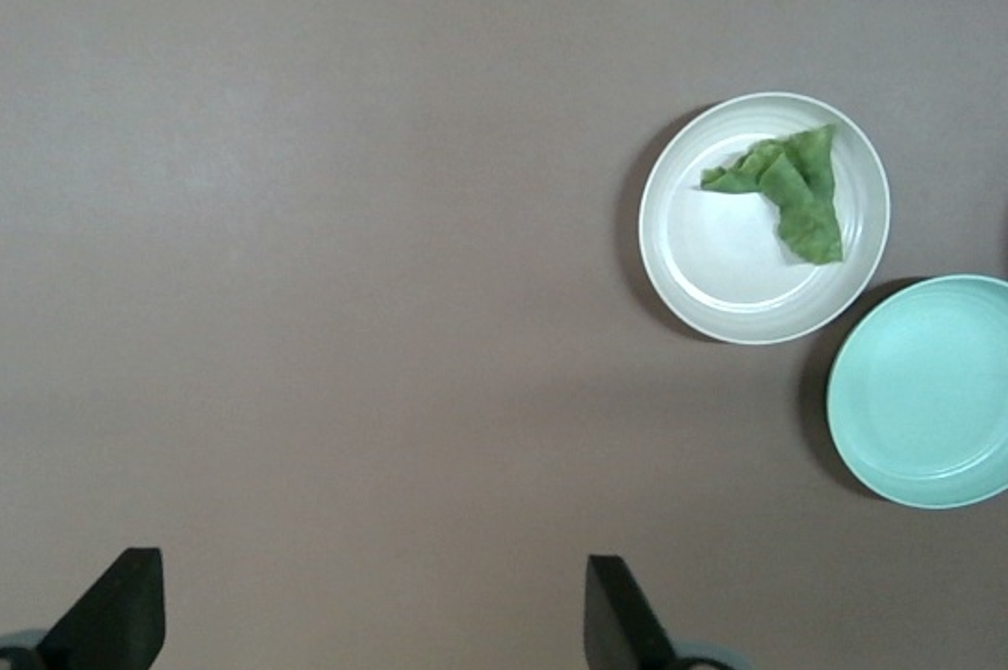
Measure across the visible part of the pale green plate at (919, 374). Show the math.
Physical size ~ 19.1 cm
Edge pixels: (917, 284), (917, 506)
Size in the image = 506 - 284 = 222 px
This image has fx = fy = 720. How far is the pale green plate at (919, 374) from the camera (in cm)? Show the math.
Depth = focal length * physical size / size in the image = 720 * 19.1 / 222 = 61.9 cm
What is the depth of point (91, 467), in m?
0.63
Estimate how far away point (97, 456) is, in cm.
62.8
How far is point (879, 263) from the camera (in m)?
0.59
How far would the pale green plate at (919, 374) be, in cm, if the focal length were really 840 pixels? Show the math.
Depth = focal length * physical size / size in the image = 840 * 19.1 / 222 = 72.3 cm
